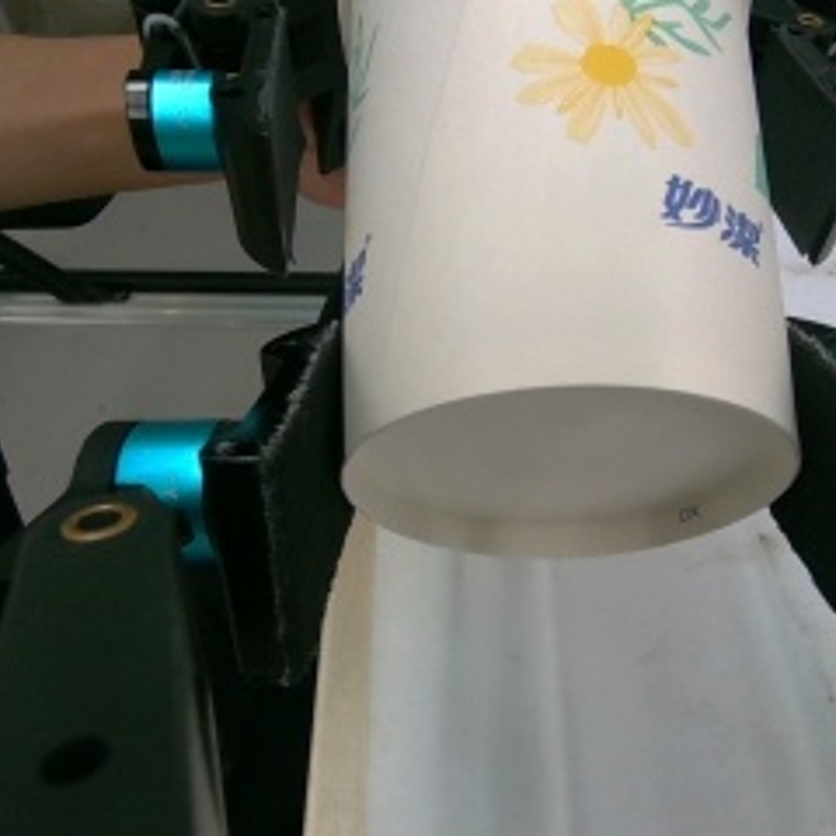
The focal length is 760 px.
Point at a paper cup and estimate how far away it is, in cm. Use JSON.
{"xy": [573, 419], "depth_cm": 8.1}
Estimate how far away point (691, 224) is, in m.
0.083
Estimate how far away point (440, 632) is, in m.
0.247
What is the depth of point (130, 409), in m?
1.236
